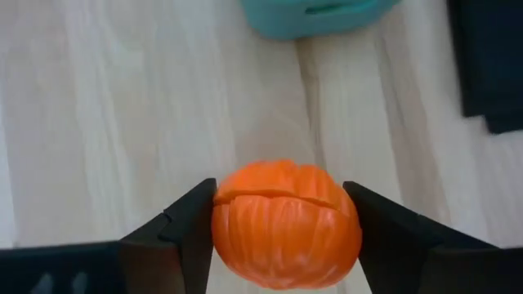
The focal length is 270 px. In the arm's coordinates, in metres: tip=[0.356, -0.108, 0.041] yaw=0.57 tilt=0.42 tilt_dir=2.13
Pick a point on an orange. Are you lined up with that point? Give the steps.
Orange: pixel (285, 224)
Spot straight below the gripper: (288, 195)
Gap right in the image ≈ -0.004 m
Gap up in the image ≈ -0.006 m
Image right, in the arm's axes = (cos(yaw), sin(yaw)) = (cos(0.57), sin(0.57)) = (0.842, 0.540)
Image up, in the arm's axes = (-sin(yaw), cos(yaw)) = (-0.540, 0.842)
Move = gap right × image right + gap up × image up = -0.004 × (0.842, 0.540) + (-0.006) × (-0.540, 0.842) = (0.000, -0.007) m
Target = tip + move = (0.356, -0.108) + (0.000, -0.007) = (0.356, -0.115) m
Distance to move = √(0.000² + (-0.007)²) = 0.007 m
Lined up (within 0.02 m)? 0.007 < 0.02, so yes
